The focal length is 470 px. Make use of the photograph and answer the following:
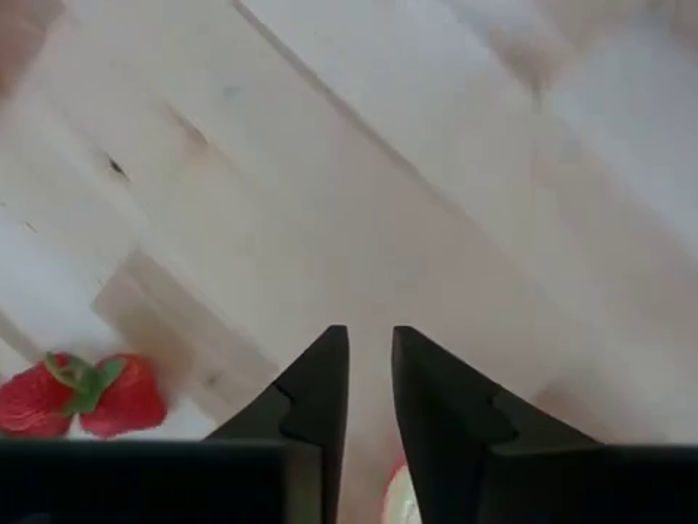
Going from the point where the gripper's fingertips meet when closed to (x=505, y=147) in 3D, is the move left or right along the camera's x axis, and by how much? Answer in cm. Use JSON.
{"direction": "right", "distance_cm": 4.7}

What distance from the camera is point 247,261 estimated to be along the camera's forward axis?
0.183 m

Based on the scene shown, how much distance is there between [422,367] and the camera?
83 mm

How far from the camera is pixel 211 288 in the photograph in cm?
18.8

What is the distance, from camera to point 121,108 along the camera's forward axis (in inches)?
6.88

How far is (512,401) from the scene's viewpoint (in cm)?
7.1

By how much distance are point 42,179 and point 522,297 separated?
192 millimetres

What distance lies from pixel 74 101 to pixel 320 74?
0.314ft

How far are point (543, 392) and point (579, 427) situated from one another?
0.020 metres

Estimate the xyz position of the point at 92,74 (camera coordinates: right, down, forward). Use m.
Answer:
(-0.096, -0.070, 0.173)

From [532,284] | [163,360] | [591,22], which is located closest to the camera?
[591,22]

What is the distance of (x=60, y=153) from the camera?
0.596 feet

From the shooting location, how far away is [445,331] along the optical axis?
0.181 metres

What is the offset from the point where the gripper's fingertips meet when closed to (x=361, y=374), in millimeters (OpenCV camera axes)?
(-1, 26, 80)

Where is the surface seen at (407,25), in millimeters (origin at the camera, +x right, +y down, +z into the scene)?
(19, -78, 157)

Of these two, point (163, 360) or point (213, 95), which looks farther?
point (163, 360)

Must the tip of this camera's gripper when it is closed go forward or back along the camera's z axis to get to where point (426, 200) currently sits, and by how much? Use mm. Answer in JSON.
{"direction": "forward", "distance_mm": 60}

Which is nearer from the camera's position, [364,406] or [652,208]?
[652,208]

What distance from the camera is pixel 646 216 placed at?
6.41 inches

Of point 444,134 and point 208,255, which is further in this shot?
point 208,255

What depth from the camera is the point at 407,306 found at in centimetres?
18.0

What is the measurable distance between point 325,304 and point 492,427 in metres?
0.124

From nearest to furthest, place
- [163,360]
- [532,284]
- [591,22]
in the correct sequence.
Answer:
[591,22] → [532,284] → [163,360]

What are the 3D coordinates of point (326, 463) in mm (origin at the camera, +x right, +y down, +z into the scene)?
(-3, 26, 60)

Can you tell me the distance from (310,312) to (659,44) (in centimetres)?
14.5

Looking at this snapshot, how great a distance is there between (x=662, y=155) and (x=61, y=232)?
0.224 m

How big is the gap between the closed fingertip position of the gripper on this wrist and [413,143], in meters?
0.084
